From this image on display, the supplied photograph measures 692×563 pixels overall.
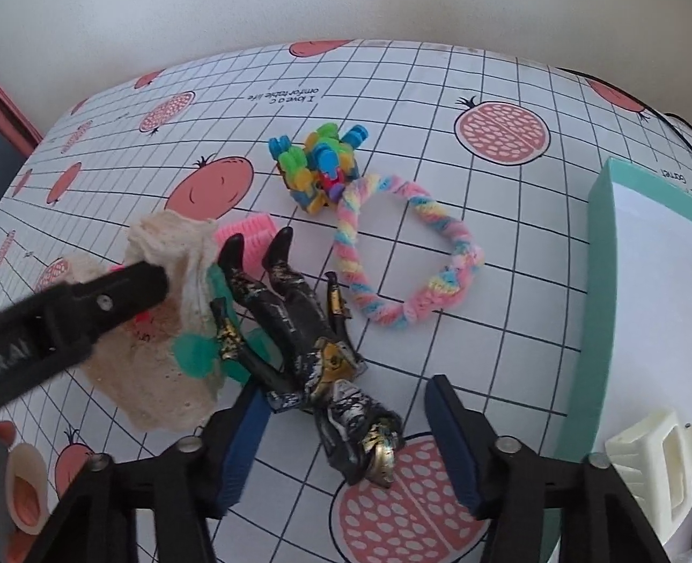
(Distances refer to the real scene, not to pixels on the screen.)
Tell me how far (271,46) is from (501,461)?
1.325 feet

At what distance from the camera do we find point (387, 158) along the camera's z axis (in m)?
0.184

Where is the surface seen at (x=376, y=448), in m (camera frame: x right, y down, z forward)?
(0.010, 0.054, 0.097)

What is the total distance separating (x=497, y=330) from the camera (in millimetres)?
130

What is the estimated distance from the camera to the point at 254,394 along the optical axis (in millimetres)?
97

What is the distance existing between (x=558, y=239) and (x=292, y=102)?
21.1 cm

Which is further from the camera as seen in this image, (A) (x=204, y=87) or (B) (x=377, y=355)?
(A) (x=204, y=87)

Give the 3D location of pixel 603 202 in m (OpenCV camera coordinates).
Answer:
(0.126, -0.040, 0.123)

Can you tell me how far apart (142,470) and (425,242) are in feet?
0.480

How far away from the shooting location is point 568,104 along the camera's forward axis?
0.185m

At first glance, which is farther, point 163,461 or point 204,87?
point 204,87

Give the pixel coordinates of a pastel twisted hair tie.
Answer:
[409, 248]

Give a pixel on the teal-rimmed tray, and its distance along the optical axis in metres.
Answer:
[602, 259], 0.115 metres

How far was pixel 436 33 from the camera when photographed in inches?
11.24

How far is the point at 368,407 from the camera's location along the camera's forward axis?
10.1cm

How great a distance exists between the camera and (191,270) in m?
0.106

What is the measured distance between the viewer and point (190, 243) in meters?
0.108

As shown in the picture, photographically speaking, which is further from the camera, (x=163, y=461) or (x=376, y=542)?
(x=376, y=542)

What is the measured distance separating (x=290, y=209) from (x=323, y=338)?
95 millimetres
